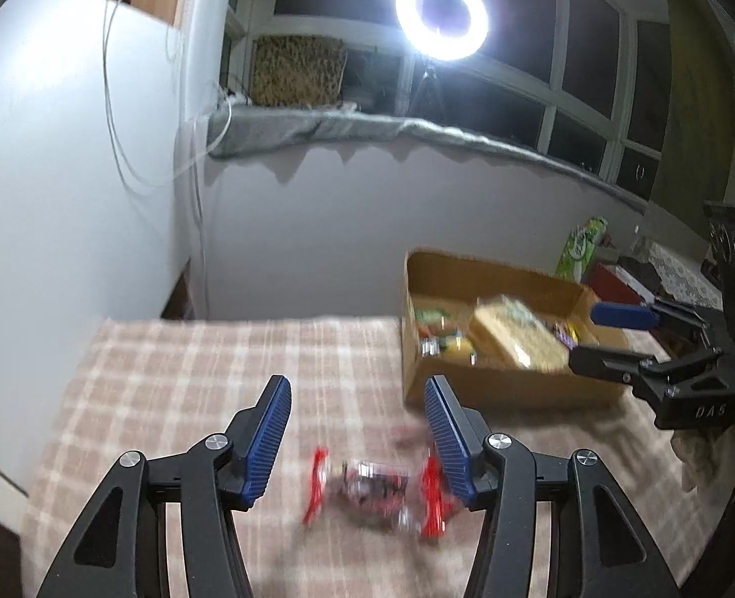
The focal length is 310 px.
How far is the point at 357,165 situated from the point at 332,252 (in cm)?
21.3

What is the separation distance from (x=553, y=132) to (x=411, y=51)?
3.187ft

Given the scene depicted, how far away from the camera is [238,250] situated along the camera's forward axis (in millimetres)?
669

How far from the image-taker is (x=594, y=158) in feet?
5.037

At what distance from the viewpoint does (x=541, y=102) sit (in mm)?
1270

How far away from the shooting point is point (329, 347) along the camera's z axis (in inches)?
11.40

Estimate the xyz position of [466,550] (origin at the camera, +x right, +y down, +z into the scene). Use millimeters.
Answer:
(67, 163, 145)

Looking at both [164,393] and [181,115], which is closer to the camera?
[164,393]

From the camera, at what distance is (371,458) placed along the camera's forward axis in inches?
7.97

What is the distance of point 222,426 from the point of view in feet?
0.662

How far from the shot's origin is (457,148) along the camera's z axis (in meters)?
0.640

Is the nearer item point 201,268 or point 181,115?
point 181,115

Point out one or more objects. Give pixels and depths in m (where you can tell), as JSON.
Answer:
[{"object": "ring light", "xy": [441, 16]}, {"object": "plaid cloth", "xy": [188, 370], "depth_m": 0.237}, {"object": "open cardboard box", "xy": [490, 385], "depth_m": 0.220}, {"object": "green packet", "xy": [580, 244], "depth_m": 0.821}, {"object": "large beige packet", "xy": [514, 334], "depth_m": 0.270}]

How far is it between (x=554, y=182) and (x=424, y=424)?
83.1cm

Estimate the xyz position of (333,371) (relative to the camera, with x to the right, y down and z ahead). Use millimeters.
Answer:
(-30, 64, 266)

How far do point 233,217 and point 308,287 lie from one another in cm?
25.4

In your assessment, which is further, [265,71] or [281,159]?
[265,71]

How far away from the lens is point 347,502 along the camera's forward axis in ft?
0.508
